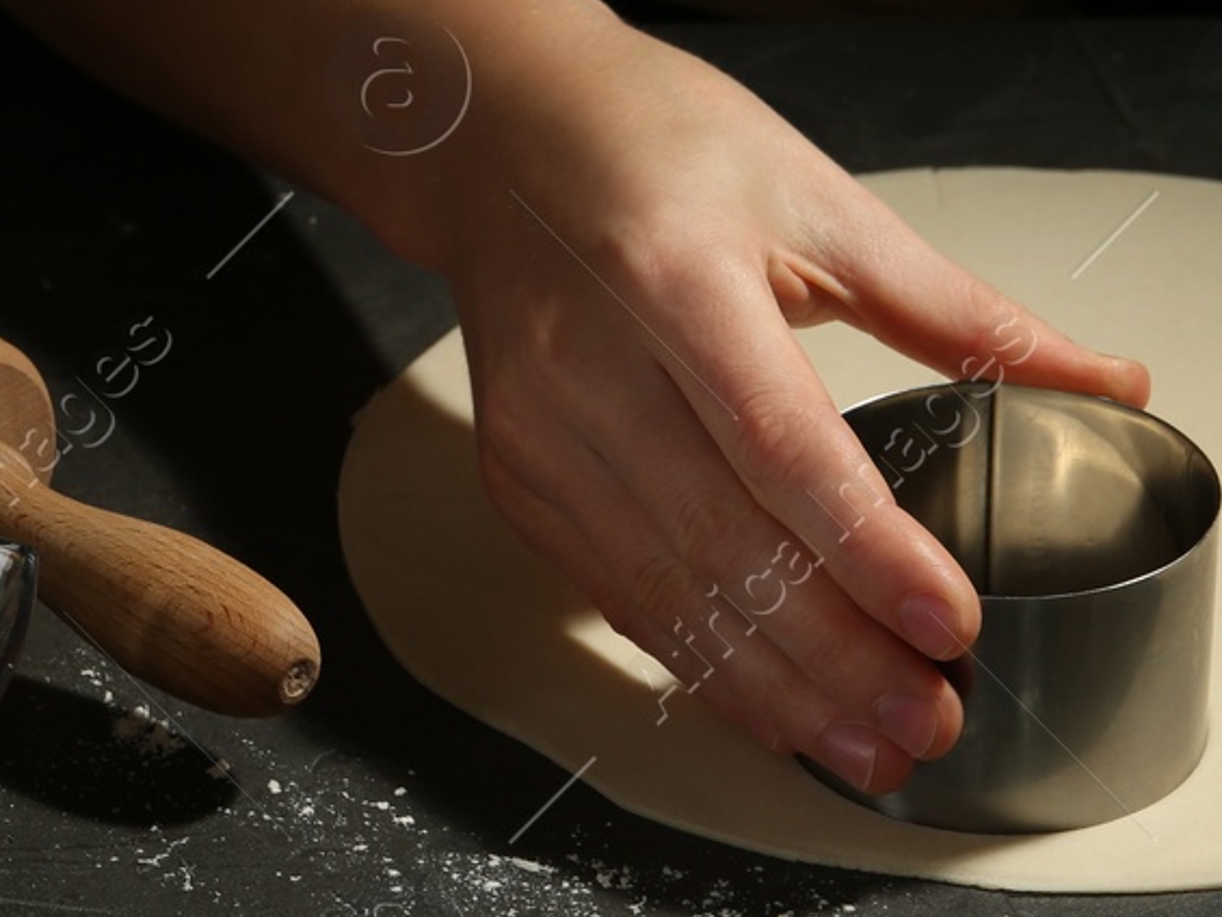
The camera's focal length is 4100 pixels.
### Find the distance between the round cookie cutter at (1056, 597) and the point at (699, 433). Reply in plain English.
Estimated: 9 centimeters.

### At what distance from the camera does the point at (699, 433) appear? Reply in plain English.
It's about 84 centimeters away.

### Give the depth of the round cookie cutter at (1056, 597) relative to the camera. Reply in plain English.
The depth is 80 centimeters.

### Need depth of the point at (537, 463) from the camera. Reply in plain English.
It's about 87 centimeters away.

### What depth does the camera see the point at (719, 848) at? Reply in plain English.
About 83 centimeters.

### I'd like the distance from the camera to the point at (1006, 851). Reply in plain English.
About 83 centimeters.

